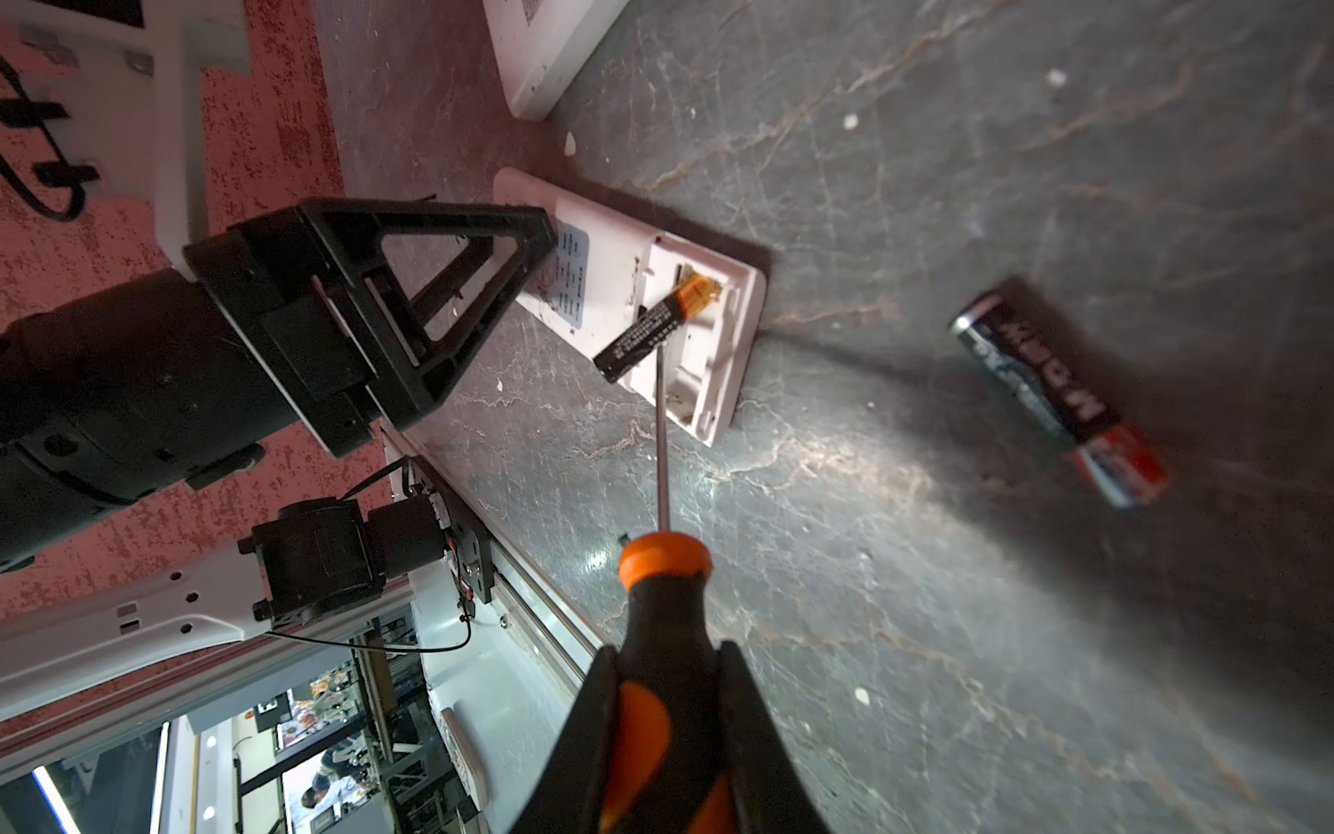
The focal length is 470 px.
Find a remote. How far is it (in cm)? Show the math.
Pixel: (620, 252)
Opposite edges: (588, 358), (644, 222)
Size in the image = √((644 − 588)² + (358 − 222)²) = 147 px
True size ≈ 5.4 cm
Distance from the camera = focal length × true size ÷ size in the image = 470 × 5.4 ÷ 147 = 17.3 cm
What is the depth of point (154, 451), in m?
0.139
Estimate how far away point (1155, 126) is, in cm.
7.6
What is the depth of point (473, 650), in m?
0.509
